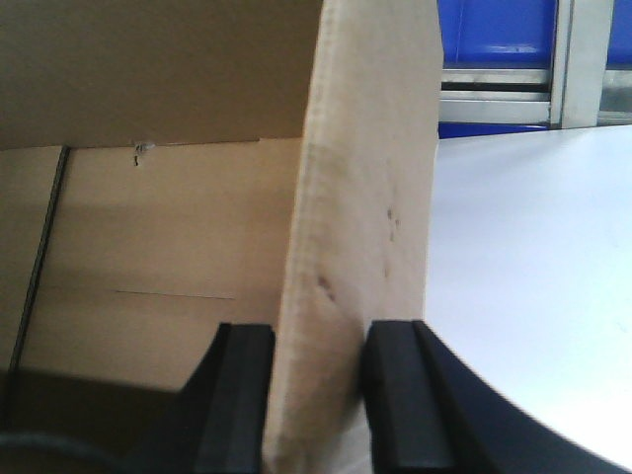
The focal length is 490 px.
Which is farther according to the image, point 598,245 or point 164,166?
point 598,245

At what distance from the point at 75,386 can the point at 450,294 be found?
1.287 feet

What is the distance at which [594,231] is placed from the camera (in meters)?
0.579

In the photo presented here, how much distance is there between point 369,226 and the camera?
0.118 m

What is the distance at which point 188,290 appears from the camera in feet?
1.226

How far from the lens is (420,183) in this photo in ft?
0.614

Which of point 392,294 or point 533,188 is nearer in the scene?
point 392,294

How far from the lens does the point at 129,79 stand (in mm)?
321

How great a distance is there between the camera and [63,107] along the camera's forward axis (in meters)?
0.372

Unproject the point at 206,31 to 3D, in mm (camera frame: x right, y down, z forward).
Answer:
(-57, -98, 257)

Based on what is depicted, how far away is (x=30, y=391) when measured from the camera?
1.292 ft

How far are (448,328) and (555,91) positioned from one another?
0.376 meters

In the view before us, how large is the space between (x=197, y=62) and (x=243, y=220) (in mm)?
127

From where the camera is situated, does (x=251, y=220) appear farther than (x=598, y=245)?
No

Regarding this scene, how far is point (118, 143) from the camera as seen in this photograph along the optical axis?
1.414 ft

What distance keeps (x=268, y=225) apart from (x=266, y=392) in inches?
11.24

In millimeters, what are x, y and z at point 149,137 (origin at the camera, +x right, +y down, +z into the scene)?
(-139, -68, 411)

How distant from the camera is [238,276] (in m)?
0.364

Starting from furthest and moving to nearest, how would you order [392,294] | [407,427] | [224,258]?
[224,258]
[392,294]
[407,427]

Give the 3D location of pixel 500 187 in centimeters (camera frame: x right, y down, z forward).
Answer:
(24.7, -4.4, 66.4)

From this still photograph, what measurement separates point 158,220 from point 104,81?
119mm

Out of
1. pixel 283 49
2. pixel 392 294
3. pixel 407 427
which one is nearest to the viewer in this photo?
pixel 407 427

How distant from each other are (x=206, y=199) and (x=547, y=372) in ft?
1.187
